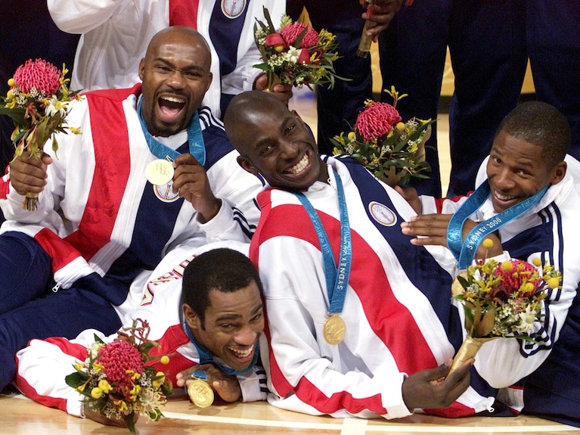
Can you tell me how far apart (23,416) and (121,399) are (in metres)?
0.72

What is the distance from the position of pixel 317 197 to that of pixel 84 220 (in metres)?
1.58

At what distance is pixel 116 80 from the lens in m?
10.1

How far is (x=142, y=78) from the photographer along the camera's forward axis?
29.6 feet

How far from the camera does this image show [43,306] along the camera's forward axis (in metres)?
8.48

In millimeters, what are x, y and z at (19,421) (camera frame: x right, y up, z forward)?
(-1002, -756, 7457)

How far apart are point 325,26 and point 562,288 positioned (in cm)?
406

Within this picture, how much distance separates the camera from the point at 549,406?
24.7 feet

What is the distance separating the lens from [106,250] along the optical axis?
903 cm

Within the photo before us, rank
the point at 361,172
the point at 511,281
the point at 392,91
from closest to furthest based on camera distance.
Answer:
the point at 511,281
the point at 361,172
the point at 392,91

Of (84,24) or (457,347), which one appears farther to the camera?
(84,24)

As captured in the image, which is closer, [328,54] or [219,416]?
[219,416]

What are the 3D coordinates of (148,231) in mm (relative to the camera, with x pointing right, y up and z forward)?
(-630, -64, 8971)

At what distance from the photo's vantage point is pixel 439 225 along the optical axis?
7.55 metres

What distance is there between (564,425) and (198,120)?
2434 mm

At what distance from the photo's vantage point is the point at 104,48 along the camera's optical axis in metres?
10.1

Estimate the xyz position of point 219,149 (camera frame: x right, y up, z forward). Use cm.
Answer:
(-32, 31, 908)

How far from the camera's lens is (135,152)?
8.89 meters

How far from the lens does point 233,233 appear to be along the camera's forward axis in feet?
28.9

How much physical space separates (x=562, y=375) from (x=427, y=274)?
0.71 m

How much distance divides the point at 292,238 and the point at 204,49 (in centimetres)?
171

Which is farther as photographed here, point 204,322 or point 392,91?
point 392,91

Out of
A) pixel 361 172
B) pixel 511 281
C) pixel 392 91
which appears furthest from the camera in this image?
pixel 392 91
